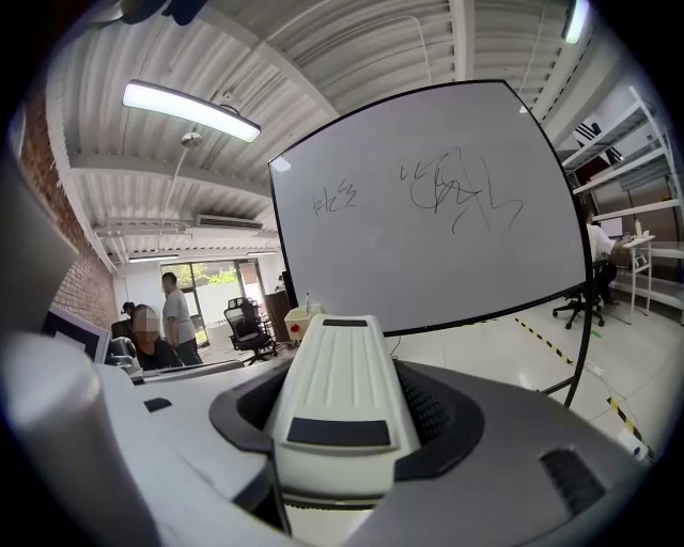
1. Pixel x=373, y=139 — depth, in inches? Tell me briefly.
In camera coordinates, pixel x=373, y=139 has a depth of 19.3 inches.
2. the depth at pixel x=413, y=138, in inches? Tell me briefly.
By my estimate, pixel x=413, y=138 is 17.3 inches from the camera.
3. Range to pixel x=395, y=153, in inches? Tell me briefly.
The z-distance from the camera to pixel x=395, y=153 is 18.4 inches.
